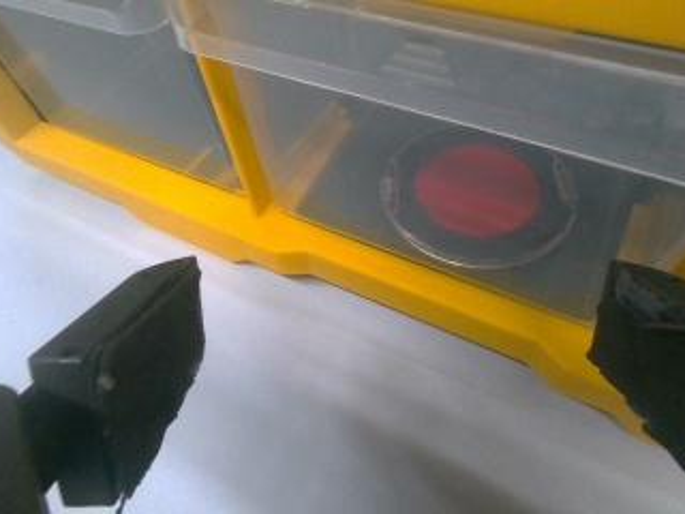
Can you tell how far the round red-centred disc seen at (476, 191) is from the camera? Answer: Roughly 10.7 centimeters
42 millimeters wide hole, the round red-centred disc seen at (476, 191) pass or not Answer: Yep
